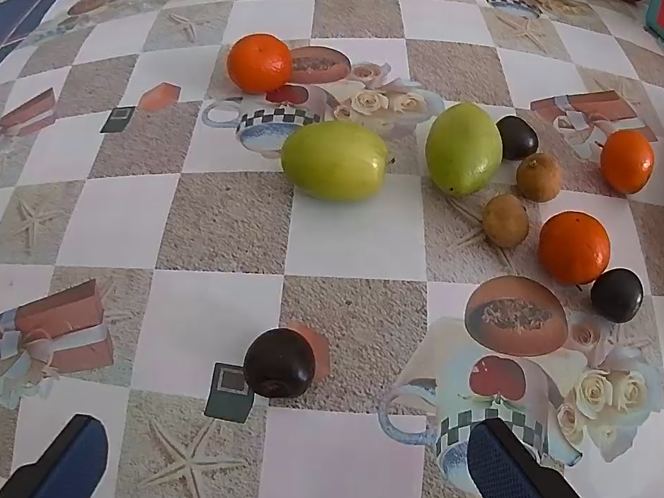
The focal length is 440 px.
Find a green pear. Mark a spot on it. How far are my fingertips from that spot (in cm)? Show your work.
Where the fingertips would meet: at (283, 404), depth ~ 13.1 cm
Green pear: at (337, 161), depth ~ 18.5 cm
Forward = object depth - fingertip depth = 18.5 - 13.1 = 5.4 cm
Right of the fingertips ~ 2.4 cm
Down from the fingertips ~ -9.2 cm
Total distance = sqrt(forward**2 + right**2 + down**2) = sqrt(5.4**2 + 2.4**2 + (-9.2)**2) = 10.9 cm
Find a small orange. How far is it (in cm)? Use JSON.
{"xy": [573, 241], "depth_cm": 16.0}
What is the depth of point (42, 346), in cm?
20.3
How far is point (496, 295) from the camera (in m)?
0.182
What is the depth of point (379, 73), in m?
0.247
